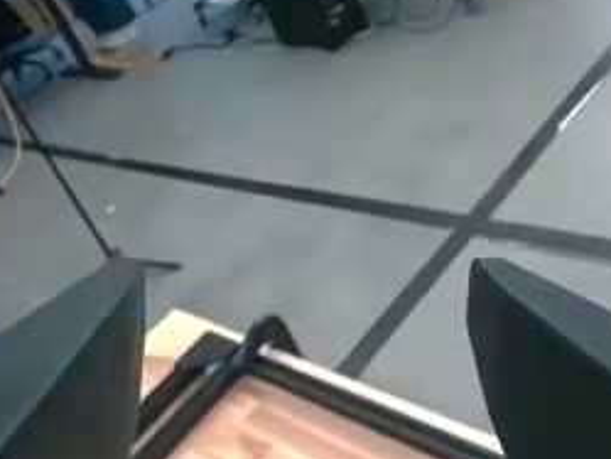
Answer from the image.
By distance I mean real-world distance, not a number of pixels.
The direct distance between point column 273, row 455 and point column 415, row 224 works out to 6.0 ft.
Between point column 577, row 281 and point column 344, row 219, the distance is 2.8 ft.
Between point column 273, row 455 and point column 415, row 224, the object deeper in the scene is point column 415, row 224.
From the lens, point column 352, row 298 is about 7.9 ft away.
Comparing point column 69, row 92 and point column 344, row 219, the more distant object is point column 69, row 92.
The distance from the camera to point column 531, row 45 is 10.5 ft.
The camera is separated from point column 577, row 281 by 7.0 ft.
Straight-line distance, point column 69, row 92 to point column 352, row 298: 10.7 ft.
